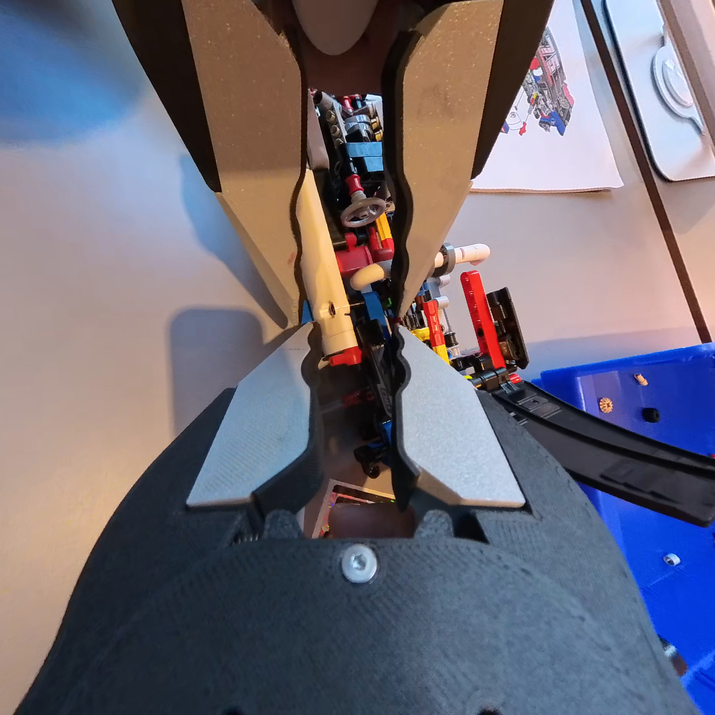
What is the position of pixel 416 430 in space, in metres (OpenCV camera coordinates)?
(0.016, 0.019, 0.080)

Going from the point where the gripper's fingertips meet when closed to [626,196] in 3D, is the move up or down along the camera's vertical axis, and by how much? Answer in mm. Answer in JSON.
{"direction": "up", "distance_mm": 150}

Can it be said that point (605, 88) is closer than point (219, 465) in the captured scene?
No

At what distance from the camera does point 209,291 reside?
16.9 centimetres

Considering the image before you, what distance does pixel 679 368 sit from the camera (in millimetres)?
299

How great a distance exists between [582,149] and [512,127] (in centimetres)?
8.5

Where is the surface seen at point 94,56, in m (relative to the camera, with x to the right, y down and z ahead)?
(-0.142, -0.162, 0.161)

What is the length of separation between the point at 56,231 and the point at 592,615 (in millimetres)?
235

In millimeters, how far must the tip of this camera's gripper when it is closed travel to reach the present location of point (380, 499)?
109

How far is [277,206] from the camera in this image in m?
0.10

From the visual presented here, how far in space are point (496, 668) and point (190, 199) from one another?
0.22 metres

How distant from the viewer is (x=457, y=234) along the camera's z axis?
0.23 metres

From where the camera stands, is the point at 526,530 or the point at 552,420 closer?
the point at 526,530

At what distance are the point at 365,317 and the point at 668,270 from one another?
371 mm

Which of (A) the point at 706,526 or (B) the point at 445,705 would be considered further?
(A) the point at 706,526

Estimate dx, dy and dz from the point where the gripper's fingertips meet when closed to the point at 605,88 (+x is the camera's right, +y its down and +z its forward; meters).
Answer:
(0.260, -0.268, 0.162)

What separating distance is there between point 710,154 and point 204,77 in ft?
1.89

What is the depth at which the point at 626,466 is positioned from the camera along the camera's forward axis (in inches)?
3.75

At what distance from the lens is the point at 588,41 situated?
12.31 inches

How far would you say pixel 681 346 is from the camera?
1.016ft

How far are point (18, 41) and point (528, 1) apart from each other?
238 millimetres

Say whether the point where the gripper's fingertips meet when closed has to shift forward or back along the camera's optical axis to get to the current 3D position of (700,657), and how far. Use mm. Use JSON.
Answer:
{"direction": "forward", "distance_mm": 41}

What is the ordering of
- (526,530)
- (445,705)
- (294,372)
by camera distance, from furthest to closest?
(294,372), (526,530), (445,705)

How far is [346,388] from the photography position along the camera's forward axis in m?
0.19

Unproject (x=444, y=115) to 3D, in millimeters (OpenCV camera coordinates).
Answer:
(25, -69, 86)

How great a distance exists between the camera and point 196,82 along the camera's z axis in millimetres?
72

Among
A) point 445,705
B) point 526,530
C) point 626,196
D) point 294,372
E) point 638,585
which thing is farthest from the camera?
point 626,196
